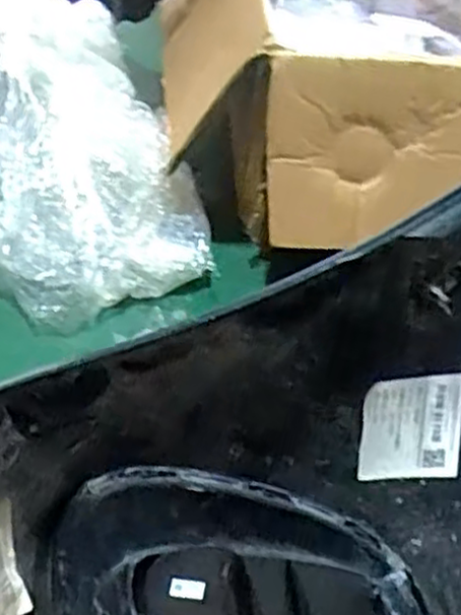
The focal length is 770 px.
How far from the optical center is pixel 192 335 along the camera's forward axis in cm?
44.1

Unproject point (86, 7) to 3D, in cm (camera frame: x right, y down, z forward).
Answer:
(-22.0, -45.6, 120.3)

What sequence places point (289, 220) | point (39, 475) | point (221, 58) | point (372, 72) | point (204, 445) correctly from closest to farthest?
point (39, 475)
point (204, 445)
point (372, 72)
point (289, 220)
point (221, 58)

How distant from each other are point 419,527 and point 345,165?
0.529 metres

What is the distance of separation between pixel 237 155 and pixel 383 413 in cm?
62.3

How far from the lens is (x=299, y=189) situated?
0.977 m

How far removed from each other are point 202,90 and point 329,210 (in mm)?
387

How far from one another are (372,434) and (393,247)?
146 mm

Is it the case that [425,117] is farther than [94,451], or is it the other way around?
[425,117]

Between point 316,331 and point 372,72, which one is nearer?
point 316,331

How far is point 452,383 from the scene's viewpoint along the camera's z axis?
1.699ft

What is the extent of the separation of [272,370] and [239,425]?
0.045m

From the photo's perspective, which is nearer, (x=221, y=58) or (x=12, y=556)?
(x=12, y=556)

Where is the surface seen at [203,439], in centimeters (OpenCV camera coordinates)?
(-1.8, 8.7, 49.8)

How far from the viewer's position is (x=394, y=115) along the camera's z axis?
919 millimetres

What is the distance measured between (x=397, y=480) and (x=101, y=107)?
0.706 m

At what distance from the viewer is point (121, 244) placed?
3.190 ft

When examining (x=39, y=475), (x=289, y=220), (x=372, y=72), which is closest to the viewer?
(x=39, y=475)

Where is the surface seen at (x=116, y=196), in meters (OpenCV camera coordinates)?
(-0.146, -0.141, 0.986)

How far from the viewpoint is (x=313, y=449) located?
0.531 metres

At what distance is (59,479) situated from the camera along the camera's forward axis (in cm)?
45.9

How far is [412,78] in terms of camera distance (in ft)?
2.987

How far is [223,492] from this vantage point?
0.499 m
